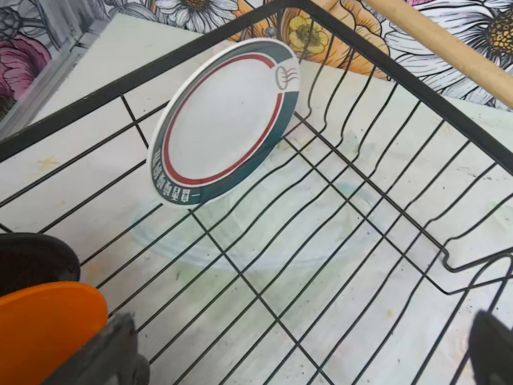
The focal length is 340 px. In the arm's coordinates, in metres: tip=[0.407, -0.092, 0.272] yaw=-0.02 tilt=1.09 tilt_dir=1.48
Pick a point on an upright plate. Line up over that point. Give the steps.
Upright plate: pixel (223, 121)
Going straight down, the gripper lands at: (258, 381)
Error right in the image ≈ -0.052 m
Error up in the image ≈ 0.192 m
Image right, in the arm's axes = (cos(yaw), sin(yaw)) = (cos(-0.02), sin(-0.02)) = (1.000, -0.020)
Image up, in the arm's axes = (-sin(yaw), cos(yaw)) = (0.020, 1.000)
Move = error right × image right + error up × image up = -0.052 × (1.000, -0.020) + 0.192 × (0.020, 1.000) = (-0.048, 0.193) m
Target = tip + move = (0.407, -0.092) + (-0.048, 0.193) = (0.359, 0.101) m
Length of the move = √((-0.048)² + 0.193²) = 0.199 m
Lined up already (within 0.02 m)? 0.199 ≥ 0.02, so no
